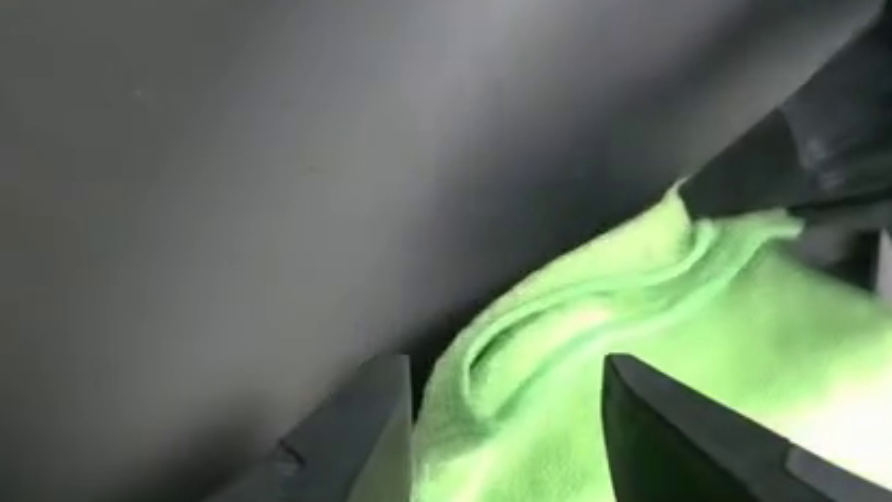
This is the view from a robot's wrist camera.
The green cloth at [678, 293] is located 100 mm from the end effector's fingertips.
